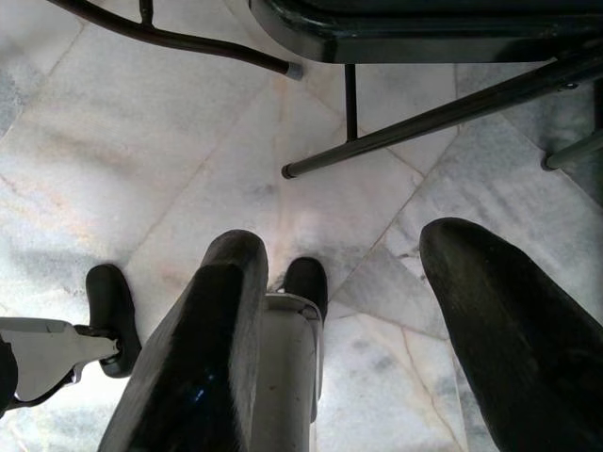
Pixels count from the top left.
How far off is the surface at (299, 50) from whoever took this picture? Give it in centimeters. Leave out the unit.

24.4

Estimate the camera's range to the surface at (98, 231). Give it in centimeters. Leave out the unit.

65.9

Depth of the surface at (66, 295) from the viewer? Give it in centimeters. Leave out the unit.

66.4

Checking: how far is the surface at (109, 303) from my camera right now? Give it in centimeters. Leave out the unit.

63.1

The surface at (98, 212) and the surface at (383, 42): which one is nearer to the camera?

surface at (383, 42)

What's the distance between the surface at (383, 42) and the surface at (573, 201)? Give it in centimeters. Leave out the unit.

57.7

